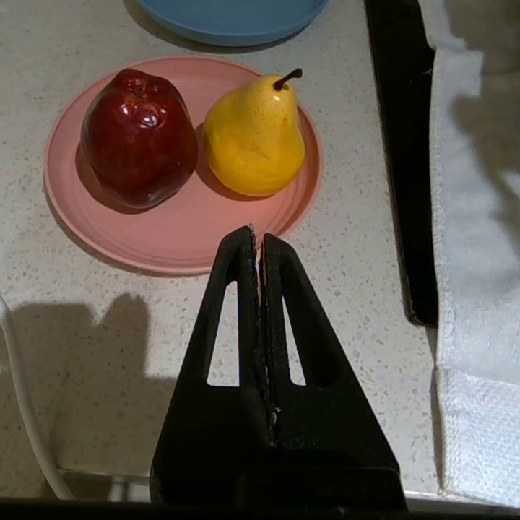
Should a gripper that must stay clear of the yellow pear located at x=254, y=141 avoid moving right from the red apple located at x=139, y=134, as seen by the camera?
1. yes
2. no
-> 1
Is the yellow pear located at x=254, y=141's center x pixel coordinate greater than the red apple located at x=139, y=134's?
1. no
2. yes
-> 2
